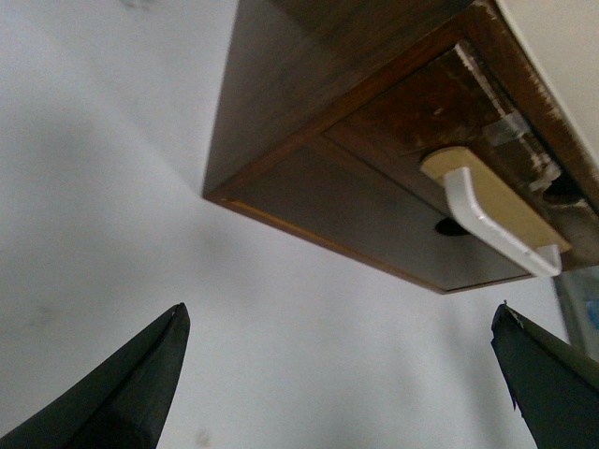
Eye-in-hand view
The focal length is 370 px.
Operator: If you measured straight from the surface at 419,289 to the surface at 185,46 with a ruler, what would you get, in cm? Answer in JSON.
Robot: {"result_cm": 35.3}
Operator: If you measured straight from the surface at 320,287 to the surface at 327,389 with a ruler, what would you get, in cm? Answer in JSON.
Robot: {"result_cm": 8.3}
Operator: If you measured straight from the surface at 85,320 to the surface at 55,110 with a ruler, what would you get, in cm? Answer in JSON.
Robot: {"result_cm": 12.5}
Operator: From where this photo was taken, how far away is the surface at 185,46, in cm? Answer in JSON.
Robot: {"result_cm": 30.4}
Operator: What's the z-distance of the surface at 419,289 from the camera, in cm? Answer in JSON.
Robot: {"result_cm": 44.4}
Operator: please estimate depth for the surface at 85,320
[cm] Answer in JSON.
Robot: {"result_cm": 20.0}
